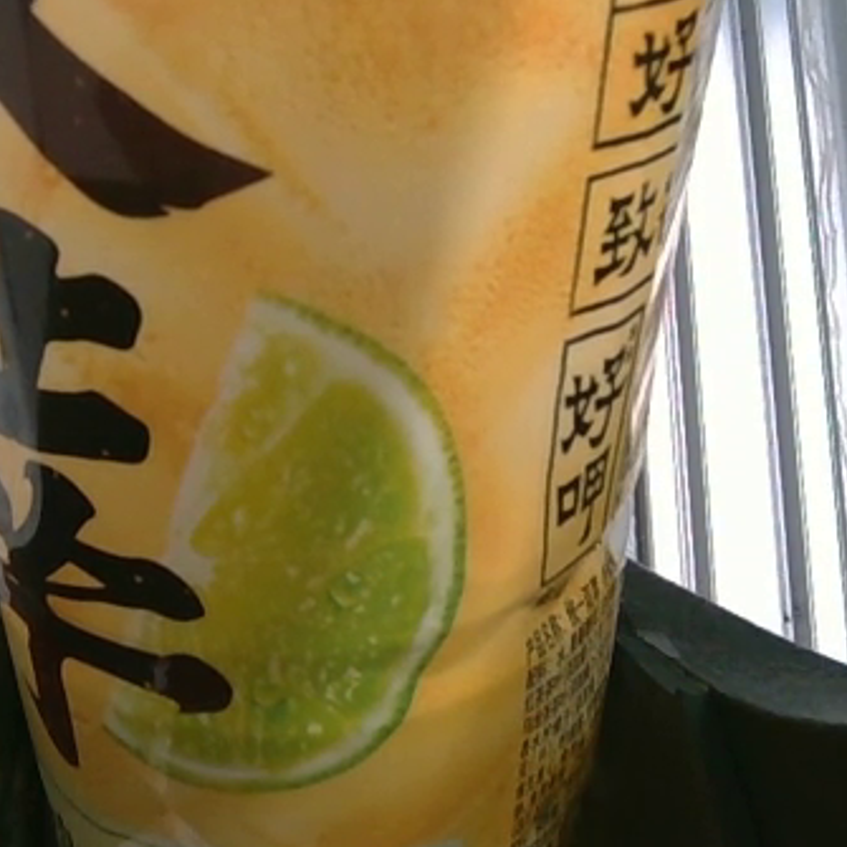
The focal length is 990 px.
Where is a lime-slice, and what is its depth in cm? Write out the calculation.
Location: (317, 544)
Edges: (175, 522), (452, 610)
Apparent size = sqrt((452 - 175)^2 + (610 - 522)^2) = 291 px
Physical size: about 2.0 cm
Depth = focal length * physical size / apparent size = 990 * 2.0 / 291 = 6.8 cm
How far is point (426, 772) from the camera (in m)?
0.075
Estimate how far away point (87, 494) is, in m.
0.068
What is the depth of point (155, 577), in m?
0.069
